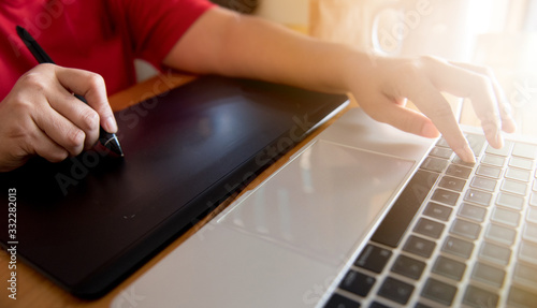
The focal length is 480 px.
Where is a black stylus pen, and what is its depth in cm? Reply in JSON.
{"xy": [46, 59], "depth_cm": 37.2}
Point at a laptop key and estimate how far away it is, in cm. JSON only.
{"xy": [373, 258], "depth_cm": 23.9}
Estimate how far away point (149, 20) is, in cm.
54.5
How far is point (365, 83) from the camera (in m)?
0.372
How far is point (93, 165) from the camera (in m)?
0.332
